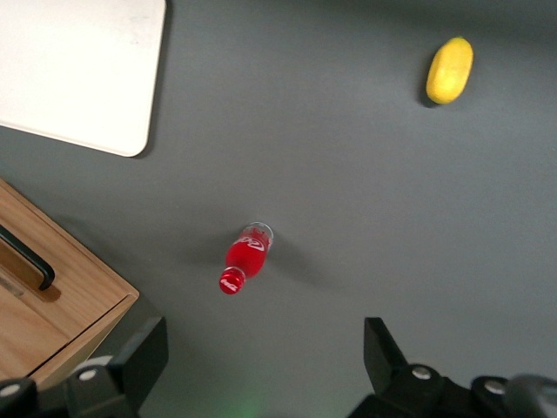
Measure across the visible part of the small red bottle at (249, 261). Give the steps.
Actual size ≈ 5.0 cm
Opposite edges: (231, 247), (260, 269)
Size in the image = √((260 − 231)² + (269 − 247)²) = 36 px
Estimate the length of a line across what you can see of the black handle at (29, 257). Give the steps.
Actual size ≈ 9.6 cm
Opposite edges: (9, 231), (50, 284)
Size in the image = √((50 − 9)² + (284 − 231)²) = 67 px
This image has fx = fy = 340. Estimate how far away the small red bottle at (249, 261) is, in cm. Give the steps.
Distance from the camera = focal length × actual size ÷ size in the image = 340 × 5.0 ÷ 36 = 47.2 cm
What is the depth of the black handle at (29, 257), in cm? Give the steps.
Distance from the camera = focal length × actual size ÷ size in the image = 340 × 9.6 ÷ 67 = 48.7 cm
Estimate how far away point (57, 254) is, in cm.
54.7
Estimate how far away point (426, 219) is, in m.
0.545
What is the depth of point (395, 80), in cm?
50.4
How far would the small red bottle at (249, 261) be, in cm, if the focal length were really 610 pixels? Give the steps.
Distance from the camera = focal length × actual size ÷ size in the image = 610 × 5.0 ÷ 36 = 84.7 cm
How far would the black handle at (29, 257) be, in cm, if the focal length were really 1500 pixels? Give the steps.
Distance from the camera = focal length × actual size ÷ size in the image = 1500 × 9.6 ÷ 67 = 214.9 cm
